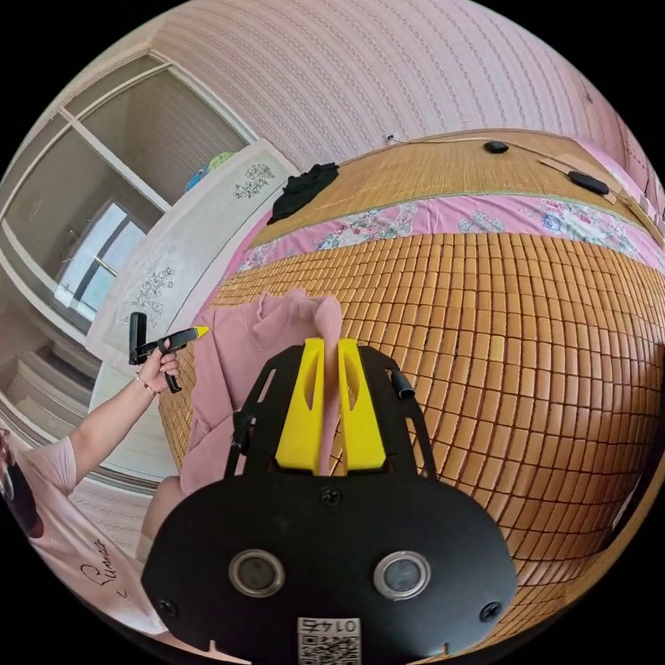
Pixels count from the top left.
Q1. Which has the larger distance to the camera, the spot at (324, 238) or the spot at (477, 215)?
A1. spot at (324, 238)

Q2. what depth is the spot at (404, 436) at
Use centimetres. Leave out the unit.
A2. 6.3

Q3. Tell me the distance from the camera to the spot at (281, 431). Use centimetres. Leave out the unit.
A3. 6.6

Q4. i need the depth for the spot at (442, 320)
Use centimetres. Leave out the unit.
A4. 28.8

